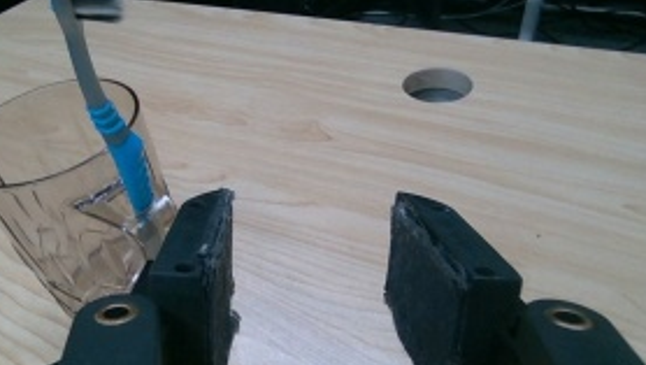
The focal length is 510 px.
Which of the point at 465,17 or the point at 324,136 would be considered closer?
the point at 324,136

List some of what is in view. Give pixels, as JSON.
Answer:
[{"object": "clear cut-glass tumbler", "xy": [52, 205]}]

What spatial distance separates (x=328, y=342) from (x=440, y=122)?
187mm

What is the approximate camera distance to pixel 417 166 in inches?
12.63

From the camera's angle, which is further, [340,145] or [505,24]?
[505,24]

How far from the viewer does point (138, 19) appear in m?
0.55

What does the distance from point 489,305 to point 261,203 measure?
0.779ft

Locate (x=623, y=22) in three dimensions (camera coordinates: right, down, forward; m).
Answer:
(1.013, -0.539, 1.855)

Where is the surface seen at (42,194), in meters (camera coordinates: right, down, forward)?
(-0.102, 0.004, 0.174)

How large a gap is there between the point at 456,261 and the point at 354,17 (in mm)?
2028

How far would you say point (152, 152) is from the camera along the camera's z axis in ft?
0.71

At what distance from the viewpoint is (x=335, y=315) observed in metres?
0.24

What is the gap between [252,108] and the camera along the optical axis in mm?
388

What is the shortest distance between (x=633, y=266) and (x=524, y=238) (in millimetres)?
49

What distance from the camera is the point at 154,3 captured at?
58.0 cm

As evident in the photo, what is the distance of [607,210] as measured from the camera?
283 mm

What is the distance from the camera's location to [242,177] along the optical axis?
325mm

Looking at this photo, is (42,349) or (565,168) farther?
(565,168)
